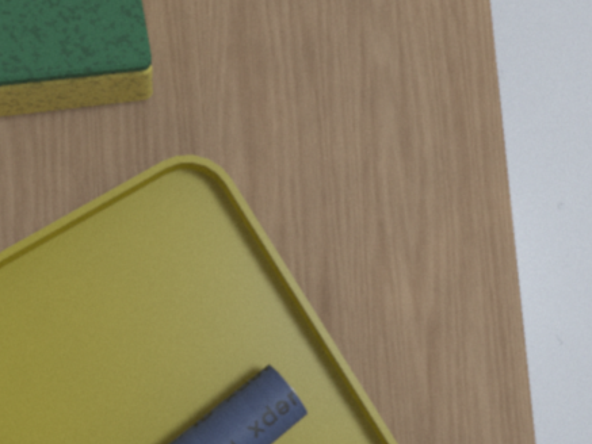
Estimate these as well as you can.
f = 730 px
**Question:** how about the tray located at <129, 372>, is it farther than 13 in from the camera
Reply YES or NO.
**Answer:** NO

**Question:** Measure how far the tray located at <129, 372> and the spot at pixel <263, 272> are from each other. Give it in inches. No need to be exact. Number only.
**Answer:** 2

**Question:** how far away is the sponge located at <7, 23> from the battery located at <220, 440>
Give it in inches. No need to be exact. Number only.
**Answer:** 6

